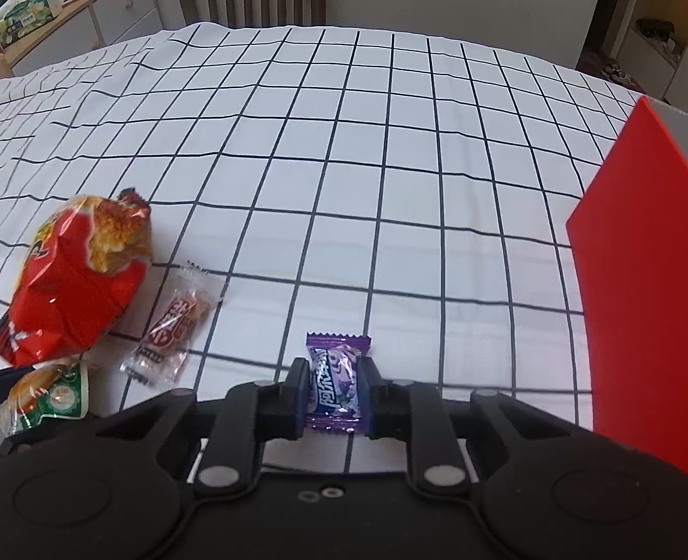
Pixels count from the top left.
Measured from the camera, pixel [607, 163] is 164 millimetres away.
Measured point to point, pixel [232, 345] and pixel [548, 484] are 153 millimetres apart.
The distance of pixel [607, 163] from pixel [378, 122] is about 161 millimetres.
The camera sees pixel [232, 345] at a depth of 176 millimetres.
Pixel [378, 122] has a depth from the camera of 263 millimetres.
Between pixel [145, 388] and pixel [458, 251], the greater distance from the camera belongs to pixel [458, 251].
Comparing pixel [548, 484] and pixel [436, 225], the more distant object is pixel [436, 225].
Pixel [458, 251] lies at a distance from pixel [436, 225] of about 20 millimetres.
